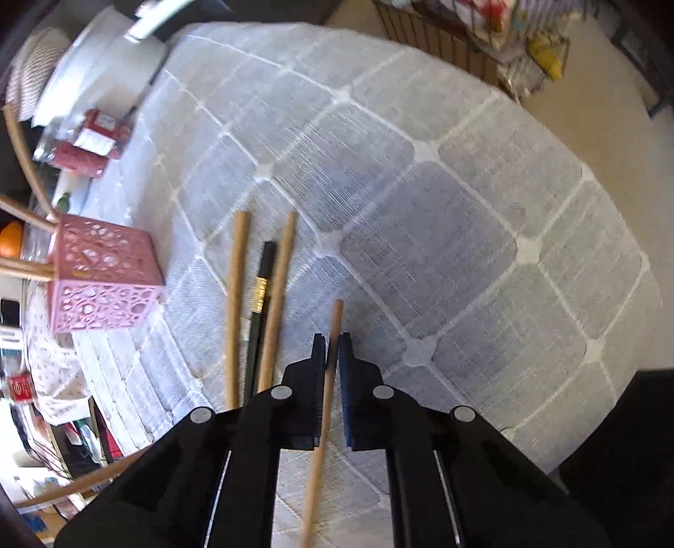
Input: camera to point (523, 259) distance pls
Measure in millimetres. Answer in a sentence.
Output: Along the camera's viewing axis, point (523, 259) is 100mm out.
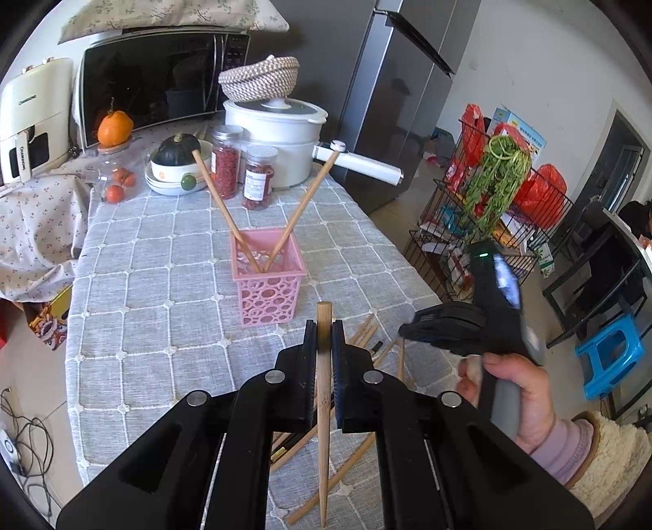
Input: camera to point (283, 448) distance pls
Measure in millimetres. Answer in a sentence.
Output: Along the camera's viewing axis, point (283, 448) is 210mm out.
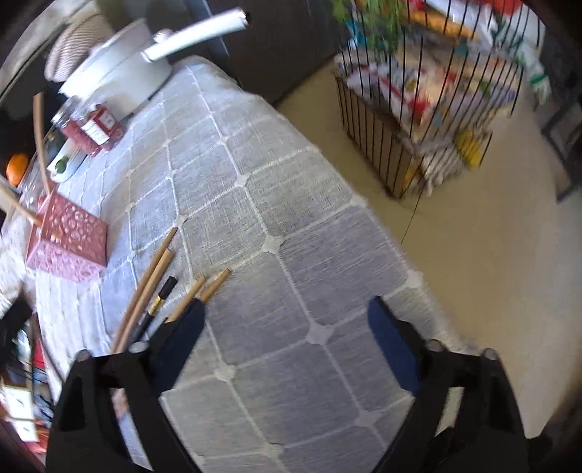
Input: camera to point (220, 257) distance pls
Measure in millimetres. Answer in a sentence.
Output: Along the camera's viewing axis, point (220, 257) is 174mm out.
